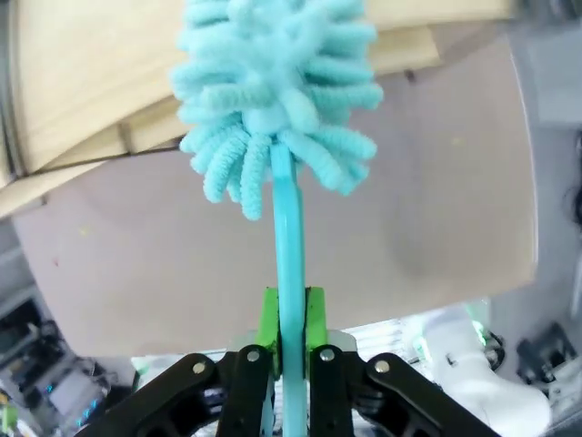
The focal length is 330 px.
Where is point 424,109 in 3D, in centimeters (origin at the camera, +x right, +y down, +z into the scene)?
(21.6, -18.6, 47.9)

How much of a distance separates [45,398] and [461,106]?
266.1 cm

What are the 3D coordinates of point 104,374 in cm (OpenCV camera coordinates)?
(-135.1, 108.1, 194.2)

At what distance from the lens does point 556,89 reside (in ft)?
3.188

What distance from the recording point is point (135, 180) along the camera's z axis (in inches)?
22.99

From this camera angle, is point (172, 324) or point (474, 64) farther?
point (172, 324)

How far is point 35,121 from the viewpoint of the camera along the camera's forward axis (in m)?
0.212

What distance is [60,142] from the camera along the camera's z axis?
0.214 meters

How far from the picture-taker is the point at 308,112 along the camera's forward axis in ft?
0.342

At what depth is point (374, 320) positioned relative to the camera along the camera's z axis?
60.3 centimetres

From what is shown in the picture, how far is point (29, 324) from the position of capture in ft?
5.292

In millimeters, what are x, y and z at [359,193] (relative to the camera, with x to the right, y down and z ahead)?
(114, -53, 535)

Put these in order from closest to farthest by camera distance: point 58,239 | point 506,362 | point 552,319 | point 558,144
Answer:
point 58,239
point 558,144
point 552,319
point 506,362

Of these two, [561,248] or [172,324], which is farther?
[561,248]

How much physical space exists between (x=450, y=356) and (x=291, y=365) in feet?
2.064

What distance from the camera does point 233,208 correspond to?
0.573 meters

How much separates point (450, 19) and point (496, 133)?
40.2cm

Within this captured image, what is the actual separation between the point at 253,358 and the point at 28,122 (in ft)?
0.917

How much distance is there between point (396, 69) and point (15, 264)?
2.701 meters

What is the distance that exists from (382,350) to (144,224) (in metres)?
0.643

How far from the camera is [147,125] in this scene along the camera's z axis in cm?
38.6

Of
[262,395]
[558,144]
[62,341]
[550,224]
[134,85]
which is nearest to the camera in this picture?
[262,395]

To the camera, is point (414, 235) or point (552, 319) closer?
point (414, 235)
